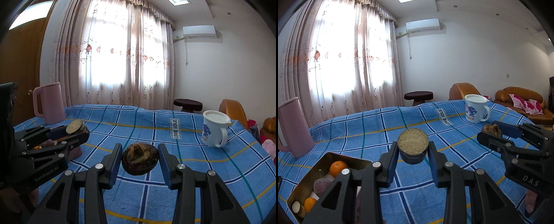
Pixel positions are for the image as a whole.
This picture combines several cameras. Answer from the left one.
How wide must the gripper open to fit around the dark brown wrinkled fruit at <140, 158>?
=> 1.5 in
